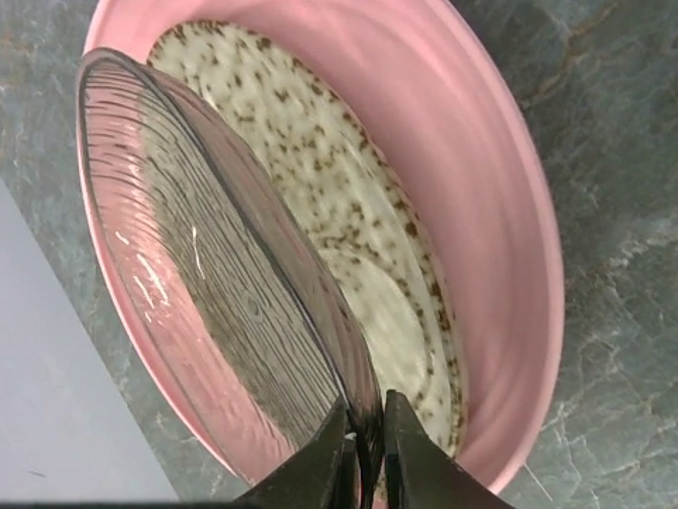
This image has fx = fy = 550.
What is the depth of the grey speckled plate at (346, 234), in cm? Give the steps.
True span ~ 13.3 cm
Opposite edges: (204, 21), (462, 385)
Span in the image = sqrt((462 - 204)**2 + (385 - 21)**2) = 446 px
Distance from the camera = focal length * true span / span in the image = 550 * 13.3 / 446 = 16.4 cm
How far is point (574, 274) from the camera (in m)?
0.147
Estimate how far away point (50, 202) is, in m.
0.305
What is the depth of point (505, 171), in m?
0.127
